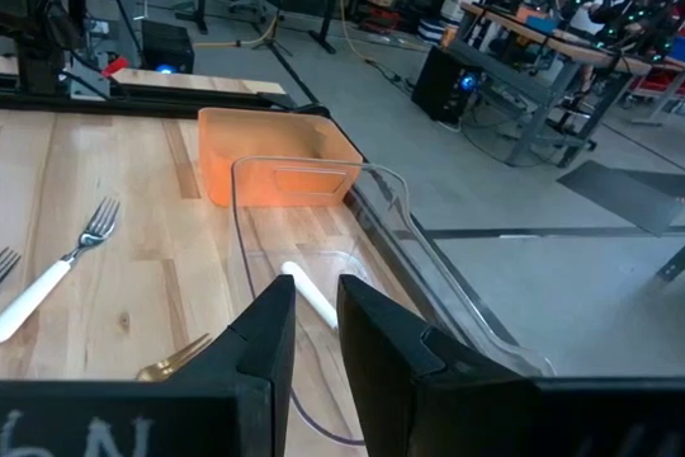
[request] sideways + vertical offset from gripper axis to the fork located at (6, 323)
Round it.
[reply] Left by 0.21 m / down by 0.11 m.
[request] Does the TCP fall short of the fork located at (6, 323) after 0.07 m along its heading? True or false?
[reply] True.
